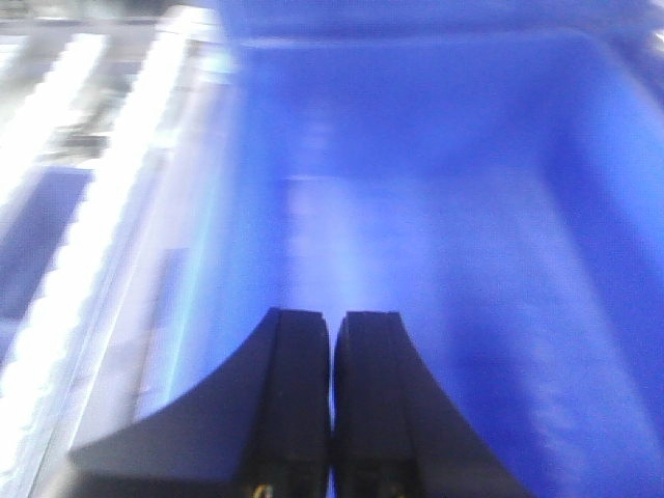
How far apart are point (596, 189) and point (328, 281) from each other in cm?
25.7

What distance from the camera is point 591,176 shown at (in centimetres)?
47.1

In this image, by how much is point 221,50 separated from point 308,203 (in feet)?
0.593

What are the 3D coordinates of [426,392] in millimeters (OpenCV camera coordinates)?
(19, 29, 88)

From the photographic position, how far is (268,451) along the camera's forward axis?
0.240ft

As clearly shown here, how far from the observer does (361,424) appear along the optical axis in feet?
0.260

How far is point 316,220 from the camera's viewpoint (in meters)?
0.550

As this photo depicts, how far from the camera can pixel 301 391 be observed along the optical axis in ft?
0.286

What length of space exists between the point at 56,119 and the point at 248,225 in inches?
20.32

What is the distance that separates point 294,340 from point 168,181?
20.84 inches

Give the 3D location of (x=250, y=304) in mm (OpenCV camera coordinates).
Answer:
(-55, 65, 413)

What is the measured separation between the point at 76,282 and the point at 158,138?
0.285 meters

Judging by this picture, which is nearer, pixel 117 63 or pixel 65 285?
pixel 65 285

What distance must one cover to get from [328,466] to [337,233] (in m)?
0.459

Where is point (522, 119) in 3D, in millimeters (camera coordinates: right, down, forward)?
(211, -108, 533)

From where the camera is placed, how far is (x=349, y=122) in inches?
21.08

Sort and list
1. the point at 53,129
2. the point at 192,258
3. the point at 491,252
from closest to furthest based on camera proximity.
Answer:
the point at 192,258, the point at 491,252, the point at 53,129

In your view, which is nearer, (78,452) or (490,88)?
(78,452)

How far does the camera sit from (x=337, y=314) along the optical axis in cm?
46.8

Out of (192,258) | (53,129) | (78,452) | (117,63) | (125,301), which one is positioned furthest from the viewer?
(117,63)

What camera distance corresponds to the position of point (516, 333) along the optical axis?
0.446 m

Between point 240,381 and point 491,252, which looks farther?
point 491,252

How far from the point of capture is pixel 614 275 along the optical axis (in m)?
0.436
